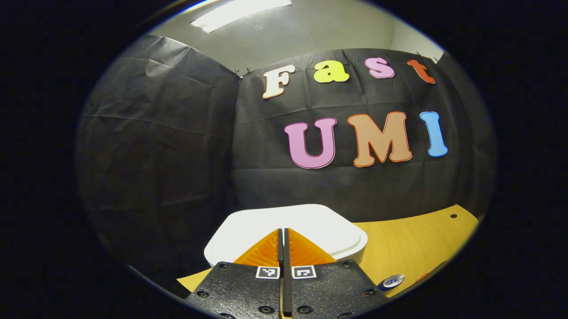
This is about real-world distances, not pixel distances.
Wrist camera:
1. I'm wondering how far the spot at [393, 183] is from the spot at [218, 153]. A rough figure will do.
Looks like 1096 millimetres.
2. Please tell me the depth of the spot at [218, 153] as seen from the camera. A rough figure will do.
Maybe 869 millimetres.
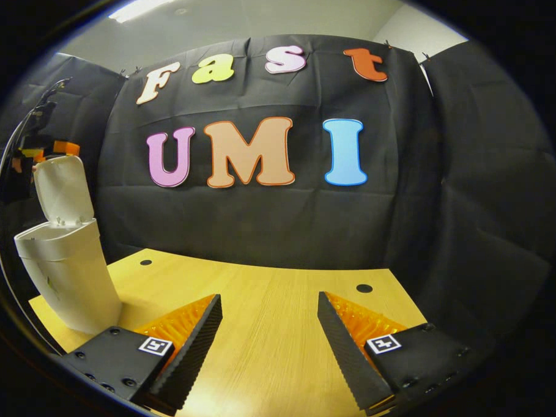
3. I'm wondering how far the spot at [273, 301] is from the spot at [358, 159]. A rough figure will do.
Looks like 608 millimetres.
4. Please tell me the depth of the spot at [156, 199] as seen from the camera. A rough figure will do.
Maybe 829 millimetres.
